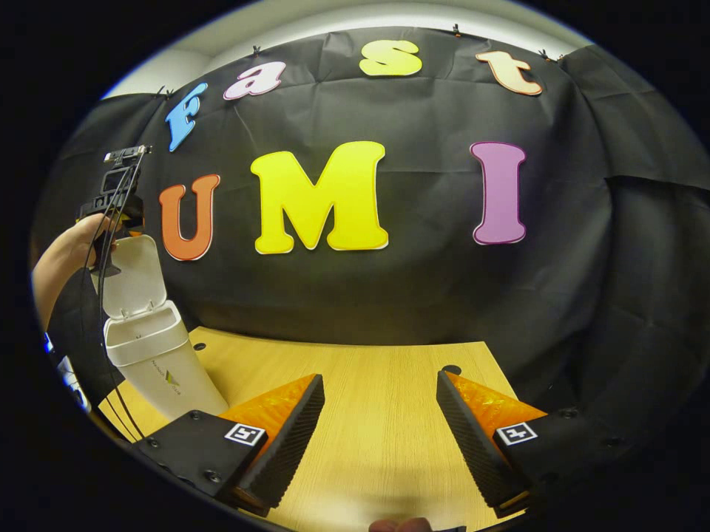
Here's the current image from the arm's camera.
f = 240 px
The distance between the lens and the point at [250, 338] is 30.6 in.
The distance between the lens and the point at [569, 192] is 17.3 in.
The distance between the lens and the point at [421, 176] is 20.2 in.
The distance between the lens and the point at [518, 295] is 22.1 in.
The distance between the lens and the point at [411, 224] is 21.5 in.
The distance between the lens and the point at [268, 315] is 27.5 in.
